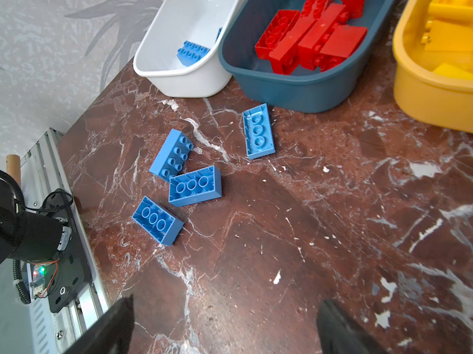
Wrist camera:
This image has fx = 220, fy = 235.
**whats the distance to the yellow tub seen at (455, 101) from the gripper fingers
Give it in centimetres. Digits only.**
21.3

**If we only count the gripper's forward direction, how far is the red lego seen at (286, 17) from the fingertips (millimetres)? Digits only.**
301

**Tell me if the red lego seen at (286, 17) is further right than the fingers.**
Yep.

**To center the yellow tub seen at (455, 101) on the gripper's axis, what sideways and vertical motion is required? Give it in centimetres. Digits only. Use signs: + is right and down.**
(17.3, -6.4)

